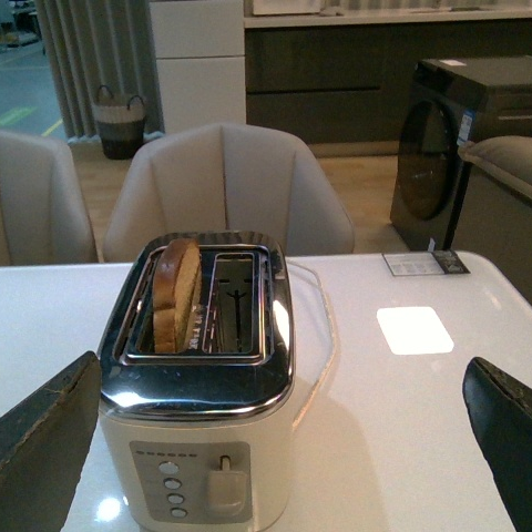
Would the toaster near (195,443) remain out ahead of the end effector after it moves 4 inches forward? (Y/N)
Y.

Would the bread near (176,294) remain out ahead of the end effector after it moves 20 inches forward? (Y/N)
N.

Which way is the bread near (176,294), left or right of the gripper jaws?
Left.

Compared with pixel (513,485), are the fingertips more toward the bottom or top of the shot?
Top.

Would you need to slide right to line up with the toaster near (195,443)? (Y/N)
N.

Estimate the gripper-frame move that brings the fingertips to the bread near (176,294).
Left 2.5 inches, then down 4.7 inches, then forward 8.5 inches.

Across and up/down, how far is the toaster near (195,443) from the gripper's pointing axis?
Left 1.6 inches, then down 6.9 inches.

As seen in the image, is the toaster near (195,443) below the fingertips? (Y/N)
Y.

